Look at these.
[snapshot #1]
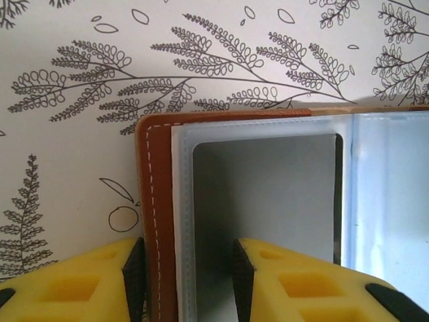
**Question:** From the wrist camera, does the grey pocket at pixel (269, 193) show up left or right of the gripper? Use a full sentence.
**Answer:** To bring the tool in line with the grey pocket at pixel (269, 193), nudge it right.

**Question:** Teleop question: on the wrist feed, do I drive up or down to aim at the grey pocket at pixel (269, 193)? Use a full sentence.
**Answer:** Going by the hand-eye camera, the hand must shift toward the grey pocket at pixel (269, 193) up.

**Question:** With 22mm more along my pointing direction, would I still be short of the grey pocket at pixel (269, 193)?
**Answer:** no

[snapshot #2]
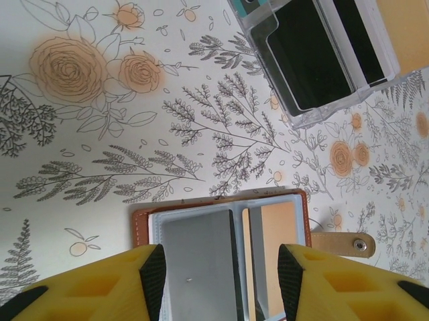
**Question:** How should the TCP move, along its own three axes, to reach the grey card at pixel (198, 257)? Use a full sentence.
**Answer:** To land the fingertips on the grey card at pixel (198, 257), translate the gripper 14mm left, 61mm down and 58mm forward.

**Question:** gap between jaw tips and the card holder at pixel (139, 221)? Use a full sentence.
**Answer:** Right now, the card holder at pixel (139, 221) is 82mm from the gripper tips.

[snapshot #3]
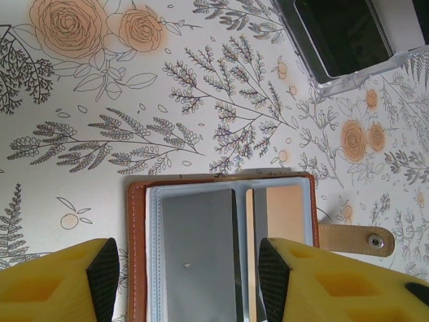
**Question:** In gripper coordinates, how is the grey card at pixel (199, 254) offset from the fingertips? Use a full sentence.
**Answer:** The move that takes the tool tip to the grey card at pixel (199, 254), in its own frame, is 8mm right, 71mm down and 67mm forward.

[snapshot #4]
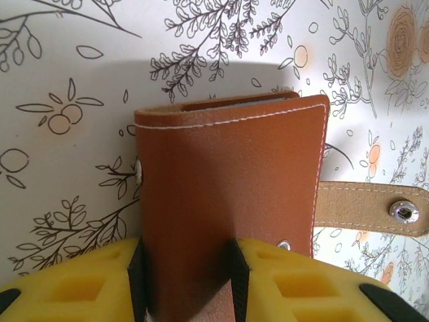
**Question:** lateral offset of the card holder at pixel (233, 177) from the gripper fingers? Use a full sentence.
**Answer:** In the left-right direction, the card holder at pixel (233, 177) is displaced from the claw by 12mm right.

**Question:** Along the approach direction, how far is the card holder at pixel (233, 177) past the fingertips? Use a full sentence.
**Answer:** The axial distance from the jaws to the card holder at pixel (233, 177) is 5mm.

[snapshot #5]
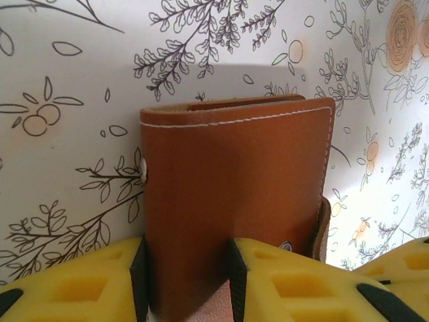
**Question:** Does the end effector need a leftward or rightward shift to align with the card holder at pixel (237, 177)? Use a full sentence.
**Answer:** Relative to my fingers, the card holder at pixel (237, 177) is on my right.

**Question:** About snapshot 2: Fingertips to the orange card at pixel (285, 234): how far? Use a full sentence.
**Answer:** The orange card at pixel (285, 234) is located 133mm from the end effector's fingertips.

